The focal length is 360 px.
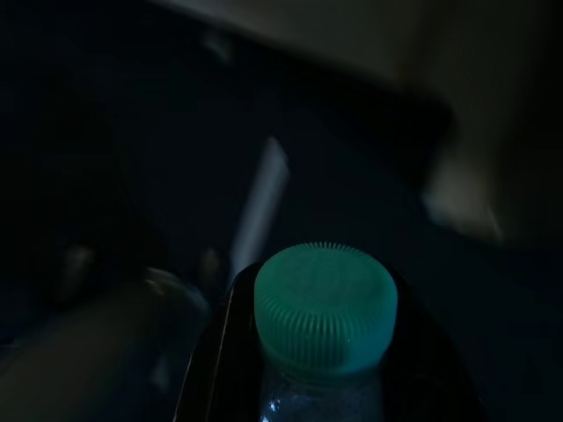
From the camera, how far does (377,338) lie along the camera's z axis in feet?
0.203

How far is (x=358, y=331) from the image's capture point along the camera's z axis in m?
0.060

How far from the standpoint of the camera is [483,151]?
78.3 centimetres

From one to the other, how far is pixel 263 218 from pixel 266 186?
59 mm

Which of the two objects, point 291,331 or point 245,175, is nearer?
point 291,331

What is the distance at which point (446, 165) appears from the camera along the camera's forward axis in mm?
760

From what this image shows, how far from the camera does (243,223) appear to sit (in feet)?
2.134

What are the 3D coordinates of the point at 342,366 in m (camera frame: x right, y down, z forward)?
(0.010, 0.027, 0.061)

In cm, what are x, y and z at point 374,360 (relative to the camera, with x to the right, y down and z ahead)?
(1.6, 2.7, 6.3)

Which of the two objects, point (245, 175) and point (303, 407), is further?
point (245, 175)

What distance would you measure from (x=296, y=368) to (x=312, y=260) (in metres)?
0.021

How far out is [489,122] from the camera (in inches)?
31.23

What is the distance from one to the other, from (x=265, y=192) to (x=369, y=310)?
0.602 metres

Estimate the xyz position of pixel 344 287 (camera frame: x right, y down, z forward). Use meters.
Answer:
(0.011, 0.015, 0.067)

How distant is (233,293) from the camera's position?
0.239ft

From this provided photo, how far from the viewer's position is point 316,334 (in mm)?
60

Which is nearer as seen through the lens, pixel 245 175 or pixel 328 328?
pixel 328 328

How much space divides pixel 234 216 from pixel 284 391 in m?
0.590

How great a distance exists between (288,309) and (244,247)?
59.0cm

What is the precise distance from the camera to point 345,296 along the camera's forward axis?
64mm

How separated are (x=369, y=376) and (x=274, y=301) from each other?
0.071 feet
